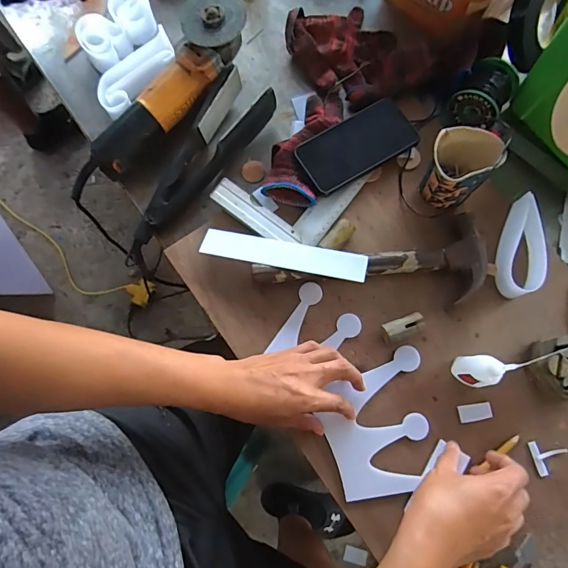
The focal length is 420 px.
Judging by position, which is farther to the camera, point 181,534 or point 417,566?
point 181,534

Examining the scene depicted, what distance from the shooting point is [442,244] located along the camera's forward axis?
21.17 inches

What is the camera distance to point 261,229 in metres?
0.548

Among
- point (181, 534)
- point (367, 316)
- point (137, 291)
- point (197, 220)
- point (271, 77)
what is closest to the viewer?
point (181, 534)

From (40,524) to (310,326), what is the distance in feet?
1.105

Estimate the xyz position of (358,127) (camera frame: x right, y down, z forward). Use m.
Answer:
(0.103, -0.217, 0.582)

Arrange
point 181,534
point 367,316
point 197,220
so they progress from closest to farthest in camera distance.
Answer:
1. point 181,534
2. point 367,316
3. point 197,220

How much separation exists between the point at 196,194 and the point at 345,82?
28.4 cm

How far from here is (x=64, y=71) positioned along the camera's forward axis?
64.2 cm

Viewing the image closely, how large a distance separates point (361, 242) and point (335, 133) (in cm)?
15.4

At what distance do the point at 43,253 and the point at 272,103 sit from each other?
3.456ft

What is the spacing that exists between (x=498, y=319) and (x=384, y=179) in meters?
0.237

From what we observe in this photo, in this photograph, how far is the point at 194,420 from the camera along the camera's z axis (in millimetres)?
513

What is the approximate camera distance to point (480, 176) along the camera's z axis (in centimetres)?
49.1

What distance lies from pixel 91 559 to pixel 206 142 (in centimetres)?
50.6

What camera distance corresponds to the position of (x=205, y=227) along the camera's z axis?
557 millimetres

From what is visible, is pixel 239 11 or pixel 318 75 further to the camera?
pixel 318 75

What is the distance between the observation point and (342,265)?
51.0 centimetres

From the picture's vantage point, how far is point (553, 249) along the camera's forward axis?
0.569 metres

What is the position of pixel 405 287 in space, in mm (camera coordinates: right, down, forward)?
(155, 4, 533)

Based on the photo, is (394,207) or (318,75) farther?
(318,75)

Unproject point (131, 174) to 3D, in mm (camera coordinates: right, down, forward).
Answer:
(-216, -155, 594)

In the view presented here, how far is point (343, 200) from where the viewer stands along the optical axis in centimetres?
56.0
